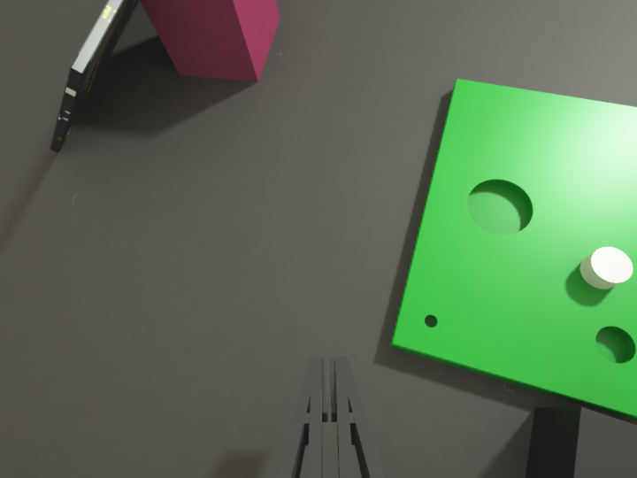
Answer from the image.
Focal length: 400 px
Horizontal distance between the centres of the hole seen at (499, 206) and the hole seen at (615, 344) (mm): 67
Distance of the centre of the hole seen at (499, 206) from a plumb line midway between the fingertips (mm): 100
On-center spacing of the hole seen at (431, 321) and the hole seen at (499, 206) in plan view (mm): 60
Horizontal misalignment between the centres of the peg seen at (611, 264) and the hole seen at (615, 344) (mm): 28
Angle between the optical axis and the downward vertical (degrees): 24
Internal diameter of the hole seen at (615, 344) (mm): 14
